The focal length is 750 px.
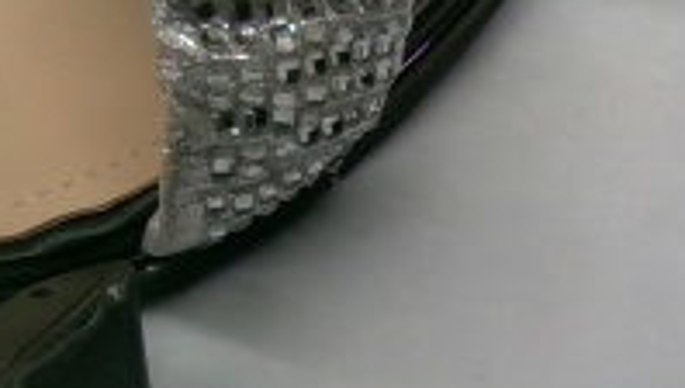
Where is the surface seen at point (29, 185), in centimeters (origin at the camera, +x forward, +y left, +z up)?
(10.2, 3.9, 0.1)

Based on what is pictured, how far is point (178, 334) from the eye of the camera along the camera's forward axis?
109 mm

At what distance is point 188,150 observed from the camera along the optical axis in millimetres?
86

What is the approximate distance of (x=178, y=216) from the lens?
0.08 metres

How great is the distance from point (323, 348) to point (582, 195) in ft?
0.15

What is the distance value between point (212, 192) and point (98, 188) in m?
0.02

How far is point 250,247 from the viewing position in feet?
0.38

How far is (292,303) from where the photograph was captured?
0.360 ft

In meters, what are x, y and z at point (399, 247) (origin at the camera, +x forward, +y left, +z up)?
(0.113, -0.009, -0.008)

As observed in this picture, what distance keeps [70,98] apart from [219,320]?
1.44 inches

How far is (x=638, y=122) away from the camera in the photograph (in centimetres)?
12.1

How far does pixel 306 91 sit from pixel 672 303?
61mm

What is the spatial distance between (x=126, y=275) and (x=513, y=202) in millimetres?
59

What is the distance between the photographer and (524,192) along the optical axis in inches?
4.55

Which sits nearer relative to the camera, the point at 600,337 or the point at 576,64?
the point at 600,337

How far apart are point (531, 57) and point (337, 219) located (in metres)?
0.05

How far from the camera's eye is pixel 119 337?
3.23 inches

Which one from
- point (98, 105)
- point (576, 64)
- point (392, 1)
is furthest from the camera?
point (576, 64)

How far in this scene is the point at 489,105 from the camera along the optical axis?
126 mm

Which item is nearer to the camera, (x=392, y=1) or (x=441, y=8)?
(x=392, y=1)

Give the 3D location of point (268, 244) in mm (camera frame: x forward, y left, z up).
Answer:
(116, 11, -8)

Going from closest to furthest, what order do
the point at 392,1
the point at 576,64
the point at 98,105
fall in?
the point at 392,1, the point at 98,105, the point at 576,64
